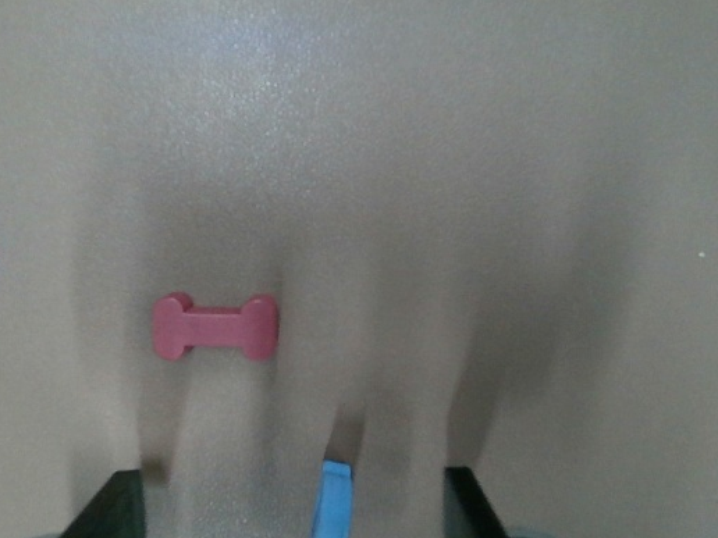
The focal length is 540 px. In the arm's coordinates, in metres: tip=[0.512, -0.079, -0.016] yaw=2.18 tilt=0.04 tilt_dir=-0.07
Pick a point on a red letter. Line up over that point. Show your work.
Red letter: pixel (216, 327)
Going straight down, the gripper lands at: (294, 478)
Offset right in the picture ≈ -0.018 m
Offset up in the picture ≈ 0.051 m
Picture right, in the arm's axes = (cos(yaw), sin(yaw)) = (cos(2.18), sin(2.18)) = (-0.572, 0.820)
Picture up, in the arm's axes = (-sin(yaw), cos(yaw)) = (-0.820, -0.572)
Move = offset right · picture right + offset up · picture up = -0.018 · (-0.572, 0.820) + 0.051 · (-0.820, -0.572) = (-0.032, -0.044) m
Goal = tip + move = (0.512, -0.079) + (-0.032, -0.044) = (0.480, -0.123) m
Distance to move = √((-0.032)² + (-0.044)²) = 0.054 m
Lined up already (within 0.02 m)? 0.054 ≥ 0.02, so no
